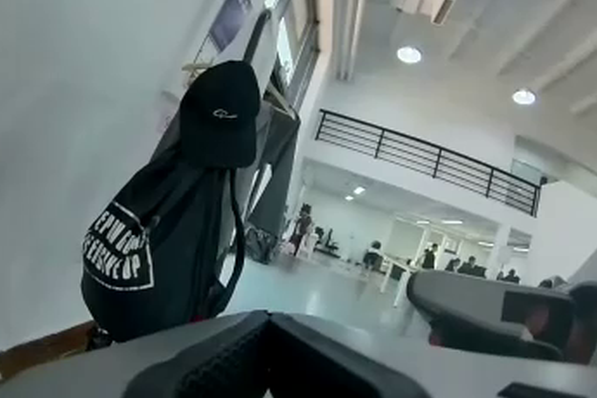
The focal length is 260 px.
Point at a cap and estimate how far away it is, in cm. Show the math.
Pixel: (220, 106)
Opposite edges: (220, 64), (220, 166)
Apparent span = 166 − 64 = 102 px
Actual span ≈ 21.8 cm
Depth = focal length × actual span ÷ apparent span = 260 × 21.8 ÷ 102 = 55.6 cm
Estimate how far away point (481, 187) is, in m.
5.572
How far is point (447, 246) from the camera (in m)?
6.832
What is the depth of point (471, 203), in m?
5.582
